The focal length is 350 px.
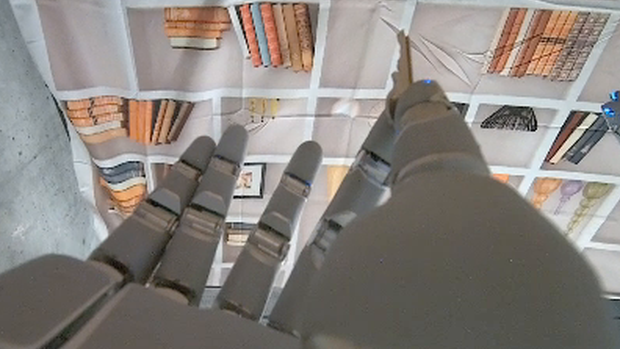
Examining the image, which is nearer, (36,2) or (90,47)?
(36,2)

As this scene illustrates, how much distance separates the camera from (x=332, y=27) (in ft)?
2.266

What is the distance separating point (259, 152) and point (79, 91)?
0.381 metres

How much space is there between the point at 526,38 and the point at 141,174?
0.818 m

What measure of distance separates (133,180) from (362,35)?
22.62 inches

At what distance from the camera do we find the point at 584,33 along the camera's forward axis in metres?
0.751

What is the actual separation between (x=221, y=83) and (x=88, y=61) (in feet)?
0.847

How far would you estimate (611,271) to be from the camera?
1.031 m

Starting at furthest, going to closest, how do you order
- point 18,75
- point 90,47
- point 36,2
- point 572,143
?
point 572,143
point 18,75
point 90,47
point 36,2

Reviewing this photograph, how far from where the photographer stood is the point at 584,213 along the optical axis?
0.936m

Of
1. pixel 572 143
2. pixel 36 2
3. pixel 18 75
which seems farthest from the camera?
pixel 572 143

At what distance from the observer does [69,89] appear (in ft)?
2.101

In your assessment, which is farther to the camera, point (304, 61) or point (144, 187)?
point (144, 187)

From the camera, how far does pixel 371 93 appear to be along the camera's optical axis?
0.753 metres

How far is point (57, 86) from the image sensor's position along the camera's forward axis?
0.623 metres

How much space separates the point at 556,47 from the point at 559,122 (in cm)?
14.7

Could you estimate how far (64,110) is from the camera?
64.3 cm

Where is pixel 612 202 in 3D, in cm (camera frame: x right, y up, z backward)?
(68.4, -7.0, -92.6)

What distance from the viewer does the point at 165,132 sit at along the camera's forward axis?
2.463 feet

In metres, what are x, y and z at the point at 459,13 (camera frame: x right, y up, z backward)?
(0.253, 0.256, -0.709)

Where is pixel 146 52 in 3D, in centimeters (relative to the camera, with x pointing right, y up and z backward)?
(-32.1, 21.8, -67.1)

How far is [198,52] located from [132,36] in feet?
0.412
